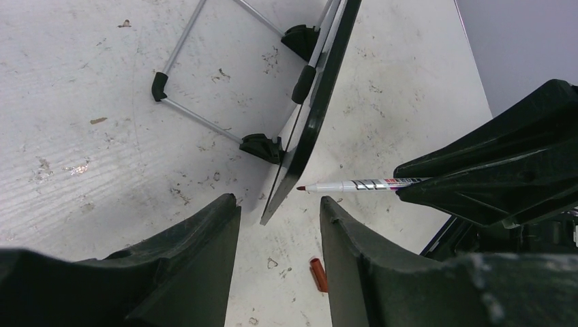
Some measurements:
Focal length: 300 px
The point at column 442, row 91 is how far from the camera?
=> about 21.8 in
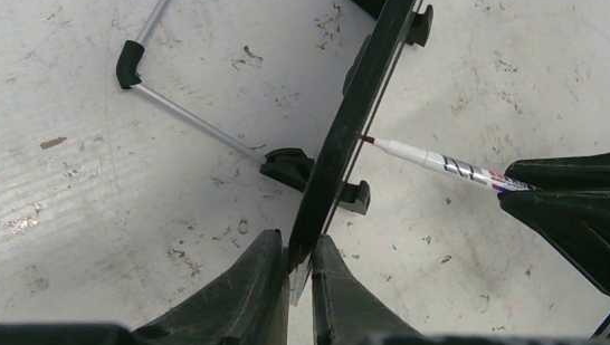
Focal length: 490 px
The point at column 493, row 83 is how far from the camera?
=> about 16.3 in
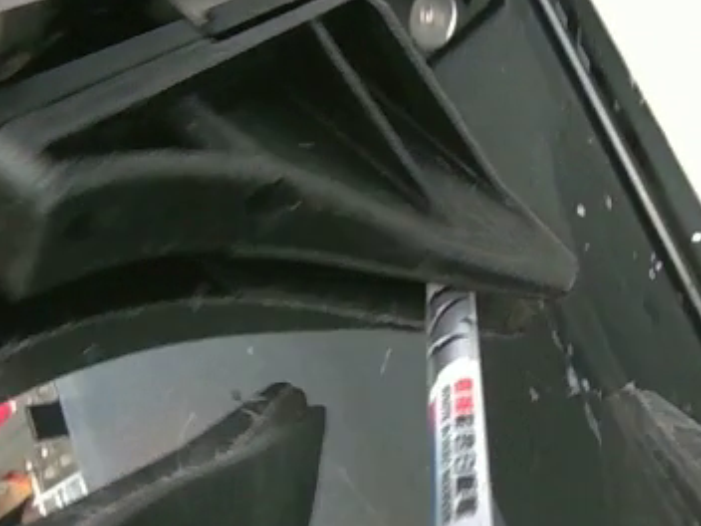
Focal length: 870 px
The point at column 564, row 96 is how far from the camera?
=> about 15.5 in
